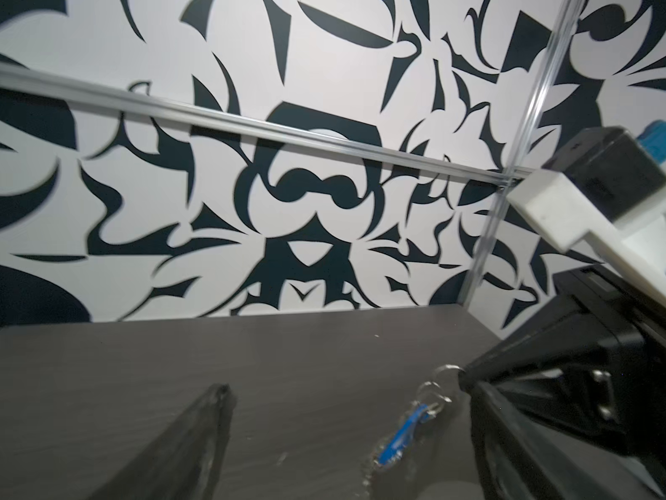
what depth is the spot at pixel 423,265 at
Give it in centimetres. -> around 89.1 cm
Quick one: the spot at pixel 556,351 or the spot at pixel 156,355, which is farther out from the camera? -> the spot at pixel 156,355
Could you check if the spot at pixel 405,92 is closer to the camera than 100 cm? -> yes
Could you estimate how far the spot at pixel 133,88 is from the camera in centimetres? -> around 49.7 cm
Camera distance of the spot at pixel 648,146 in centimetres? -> around 10.9 cm
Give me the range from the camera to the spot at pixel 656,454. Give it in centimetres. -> around 12.3 cm
